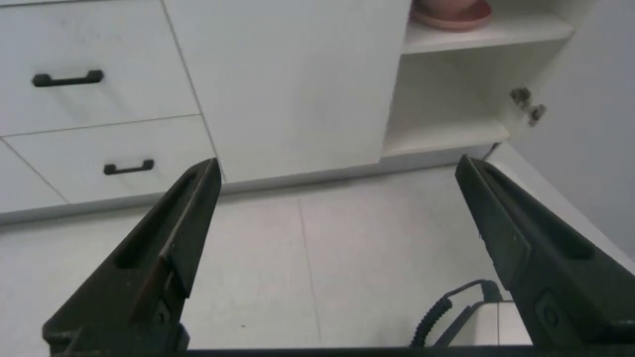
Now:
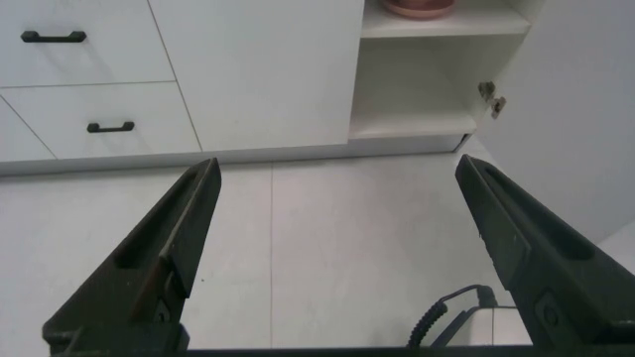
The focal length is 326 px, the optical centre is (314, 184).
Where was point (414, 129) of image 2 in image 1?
[446, 142]
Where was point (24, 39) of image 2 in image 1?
[35, 83]
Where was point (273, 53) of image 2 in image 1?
[307, 77]
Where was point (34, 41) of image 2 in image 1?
[46, 85]
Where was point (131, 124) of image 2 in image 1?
[151, 162]
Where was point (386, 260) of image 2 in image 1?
[434, 285]
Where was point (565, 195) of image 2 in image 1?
[624, 207]
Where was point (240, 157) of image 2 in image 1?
[264, 184]
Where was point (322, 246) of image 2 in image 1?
[366, 276]
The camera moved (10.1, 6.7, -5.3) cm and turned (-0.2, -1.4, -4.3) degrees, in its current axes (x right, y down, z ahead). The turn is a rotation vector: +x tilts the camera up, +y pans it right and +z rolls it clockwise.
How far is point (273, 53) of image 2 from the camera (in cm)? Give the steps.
Match in image 1: (307, 77)
Lens distortion: small
Corrected for the turn = (307, 77) rotated by (0.2, 1.4, 4.3) degrees = (323, 76)
Parallax in x = 323 - 273 = 50 px
Pixels from centre = 323 - 314 = 9 px
Depth = (focal length × move right - pixels from centre × move ahead) / parallax = (326 × 10.1 - 9 × (-5.3)) / 50 = (3292.6 - (-47.7)) / 50 = 3340.3 / 50 = 66.8 cm
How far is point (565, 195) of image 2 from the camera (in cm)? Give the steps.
Match in image 1: (624, 207)
Lens distortion: too large to triangulate
Depth ≈ 66.5 cm
